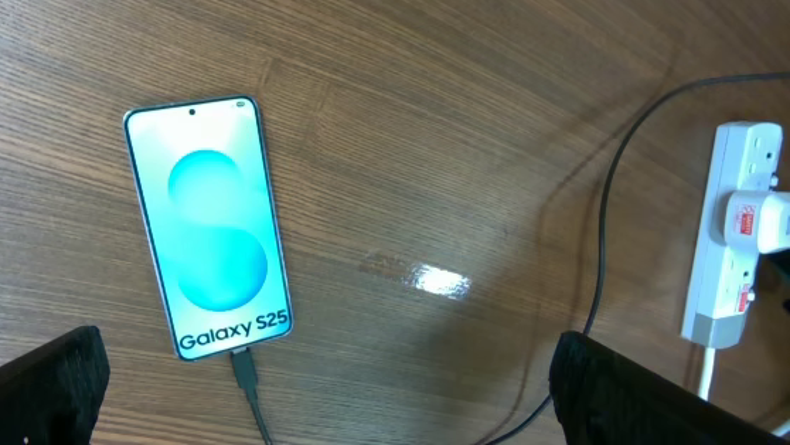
Question: If the robot grabbed the phone when it meant to grab the power strip, did it err to the right or left?
Answer: Left

Question: Suppose you list the objects from nearest to farthest relative to the camera. Is the phone listed later than the power strip?
Answer: No

Question: Dragging a cursor across the photo from the left edge to the right edge, which would it pass first, the power strip or the phone?
Answer: The phone

Question: In a depth visualization where nearer surfaces are drawn brighter, which would appear darker, the phone or the power strip?
Answer: The power strip

